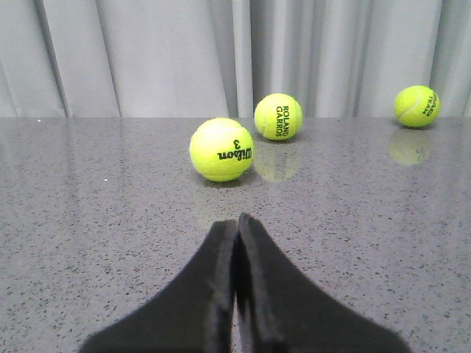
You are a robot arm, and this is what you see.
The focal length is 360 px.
[request] narrower than 5 cm, the Wilson tennis ball?
[reply] No
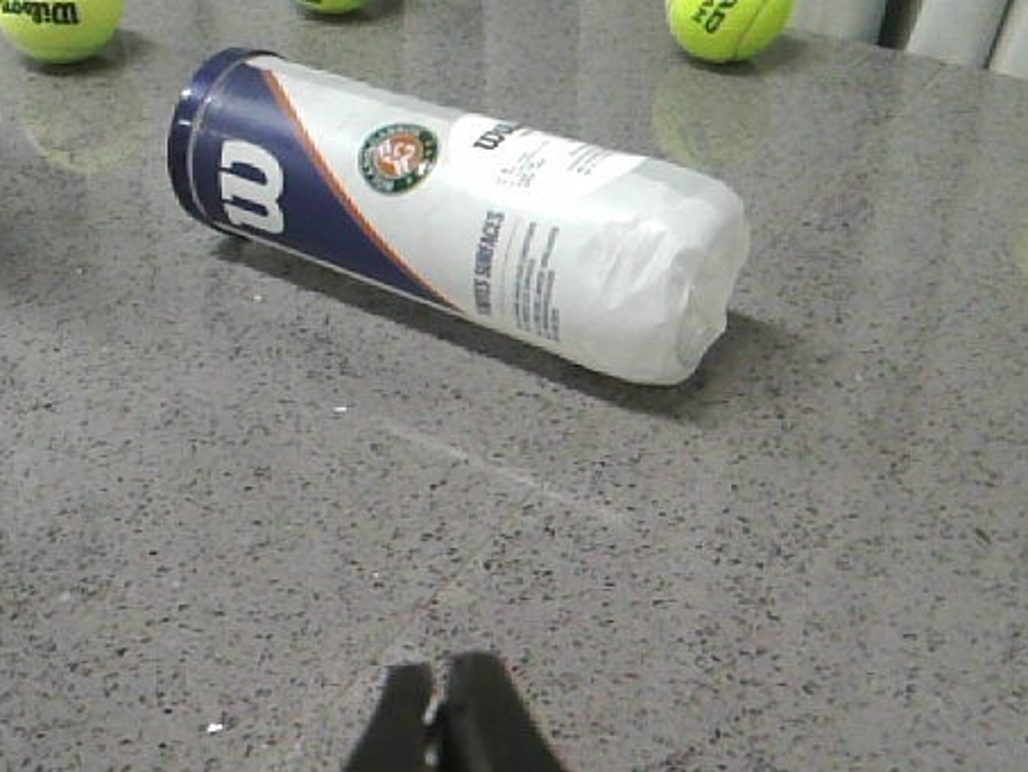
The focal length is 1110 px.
[request] narrower than 10 cm, the can?
[reply] Yes
